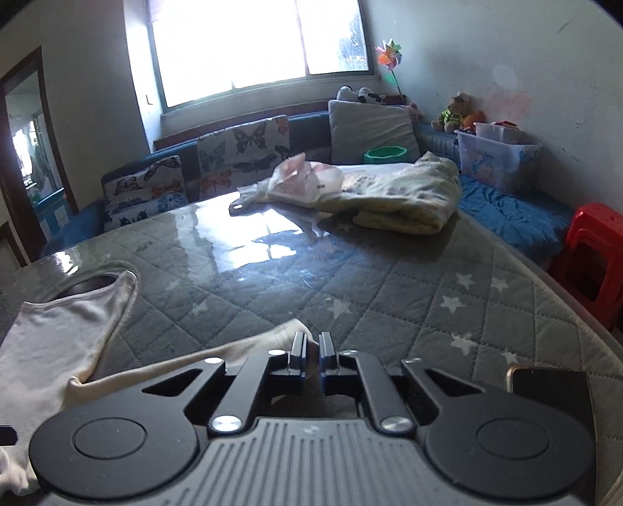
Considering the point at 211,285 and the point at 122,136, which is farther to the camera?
the point at 122,136

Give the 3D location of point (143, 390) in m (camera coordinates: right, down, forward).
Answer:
(-0.046, 0.033, 0.064)

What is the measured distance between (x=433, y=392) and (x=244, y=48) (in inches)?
117.76

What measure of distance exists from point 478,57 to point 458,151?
650mm

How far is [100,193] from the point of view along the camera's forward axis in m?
1.732

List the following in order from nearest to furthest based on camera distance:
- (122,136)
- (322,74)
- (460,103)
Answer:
(460,103) < (122,136) < (322,74)

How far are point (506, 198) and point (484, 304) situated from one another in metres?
1.163

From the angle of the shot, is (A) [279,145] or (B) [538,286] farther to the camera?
(A) [279,145]

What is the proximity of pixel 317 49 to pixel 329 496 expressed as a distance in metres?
3.079

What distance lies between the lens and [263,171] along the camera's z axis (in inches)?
67.91

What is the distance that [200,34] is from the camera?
6.197 feet

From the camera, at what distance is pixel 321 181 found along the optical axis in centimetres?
44.1

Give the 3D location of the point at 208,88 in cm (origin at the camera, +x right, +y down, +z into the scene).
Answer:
(-96.6, -170.6, 220.9)

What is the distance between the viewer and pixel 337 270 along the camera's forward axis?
30.5 centimetres

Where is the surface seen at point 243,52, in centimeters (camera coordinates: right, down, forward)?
(-63.2, -203.7, 210.3)

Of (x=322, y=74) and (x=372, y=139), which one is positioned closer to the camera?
(x=372, y=139)

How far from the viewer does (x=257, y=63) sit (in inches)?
86.18

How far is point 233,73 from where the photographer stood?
2193 mm

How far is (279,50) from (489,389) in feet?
9.835

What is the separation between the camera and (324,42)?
86.06 inches

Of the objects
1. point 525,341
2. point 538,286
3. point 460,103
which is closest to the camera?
point 525,341

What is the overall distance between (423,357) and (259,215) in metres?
0.352

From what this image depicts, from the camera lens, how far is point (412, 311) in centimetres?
23.6
